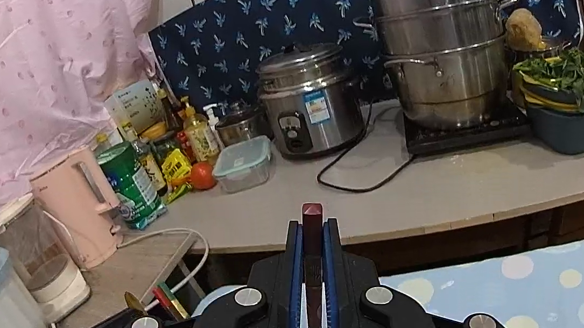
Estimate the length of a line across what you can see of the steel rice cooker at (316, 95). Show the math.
Actual size ≈ 23.8 cm
Edge pixels: (267, 114), (357, 81)
Apparent size = √((357 − 267)² + (114 − 81)²) = 96 px
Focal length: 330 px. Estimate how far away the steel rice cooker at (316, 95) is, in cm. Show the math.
Depth = focal length × actual size / apparent size = 330 × 23.8 / 96 = 81.8 cm
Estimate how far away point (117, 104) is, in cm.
95.8
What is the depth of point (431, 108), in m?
0.65
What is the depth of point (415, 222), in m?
0.51
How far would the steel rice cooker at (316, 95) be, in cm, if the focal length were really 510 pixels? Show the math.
Depth = focal length × actual size / apparent size = 510 × 23.8 / 96 = 126.4 cm
